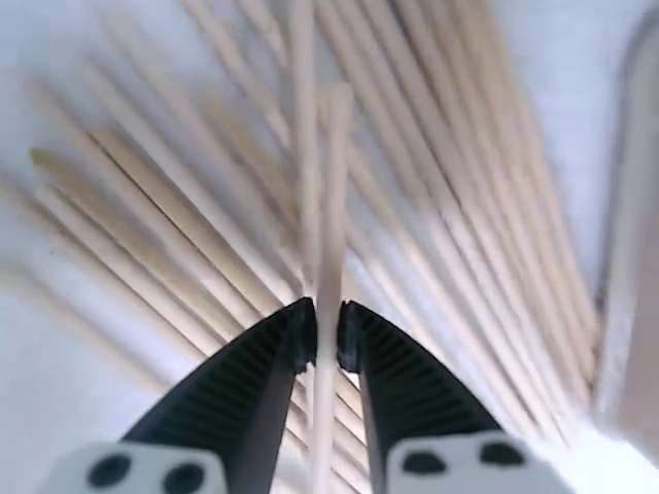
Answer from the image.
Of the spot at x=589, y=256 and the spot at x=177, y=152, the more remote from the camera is the spot at x=589, y=256.
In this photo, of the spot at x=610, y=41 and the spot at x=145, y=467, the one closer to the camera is the spot at x=145, y=467.
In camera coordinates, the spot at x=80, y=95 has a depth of 122 mm.
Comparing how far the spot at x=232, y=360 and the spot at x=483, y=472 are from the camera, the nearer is the spot at x=483, y=472.
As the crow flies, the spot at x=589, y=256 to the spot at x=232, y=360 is 131 mm.
